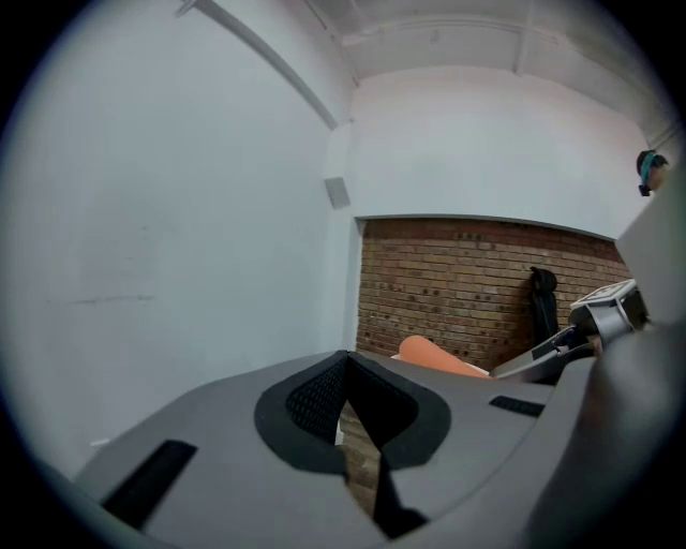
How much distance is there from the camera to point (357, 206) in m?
1.13

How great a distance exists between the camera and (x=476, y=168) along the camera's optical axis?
2.512 ft

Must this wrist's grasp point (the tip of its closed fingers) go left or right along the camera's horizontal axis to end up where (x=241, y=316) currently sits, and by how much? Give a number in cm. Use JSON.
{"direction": "left", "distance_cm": 43.9}

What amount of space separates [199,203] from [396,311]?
1.26 metres

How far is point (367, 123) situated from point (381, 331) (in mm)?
1738

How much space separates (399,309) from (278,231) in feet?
3.15

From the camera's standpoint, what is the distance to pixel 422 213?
3.085ft

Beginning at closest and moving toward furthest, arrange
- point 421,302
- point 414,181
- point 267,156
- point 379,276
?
point 267,156 → point 414,181 → point 421,302 → point 379,276

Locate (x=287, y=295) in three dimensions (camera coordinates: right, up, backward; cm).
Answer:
(-30.9, -12.1, -83.7)

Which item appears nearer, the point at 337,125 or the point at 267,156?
the point at 267,156

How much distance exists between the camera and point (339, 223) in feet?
3.71

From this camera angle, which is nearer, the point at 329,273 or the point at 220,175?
the point at 220,175

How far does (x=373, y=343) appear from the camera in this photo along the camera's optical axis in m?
1.23

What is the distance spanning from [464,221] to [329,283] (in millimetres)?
1053

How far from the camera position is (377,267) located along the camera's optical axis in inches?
48.37

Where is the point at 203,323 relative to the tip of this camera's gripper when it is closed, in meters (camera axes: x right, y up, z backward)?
(-0.511, -0.125, -0.341)

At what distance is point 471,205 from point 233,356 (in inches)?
58.12

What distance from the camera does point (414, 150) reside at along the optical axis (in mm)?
937

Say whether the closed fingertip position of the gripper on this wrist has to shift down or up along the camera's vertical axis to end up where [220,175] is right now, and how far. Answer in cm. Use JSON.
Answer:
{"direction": "up", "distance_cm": 41.4}

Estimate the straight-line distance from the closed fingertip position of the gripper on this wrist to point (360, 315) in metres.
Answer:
1.22

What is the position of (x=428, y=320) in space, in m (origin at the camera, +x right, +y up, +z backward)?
(0.590, -0.337, -1.055)

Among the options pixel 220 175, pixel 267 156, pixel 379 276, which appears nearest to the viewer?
pixel 220 175

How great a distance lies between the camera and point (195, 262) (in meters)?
0.43

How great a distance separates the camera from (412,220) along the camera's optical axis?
1.11 metres

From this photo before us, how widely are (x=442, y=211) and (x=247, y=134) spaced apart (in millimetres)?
1113

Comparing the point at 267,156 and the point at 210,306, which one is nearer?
the point at 210,306

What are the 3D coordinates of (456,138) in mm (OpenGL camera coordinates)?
(771, 935, -799)
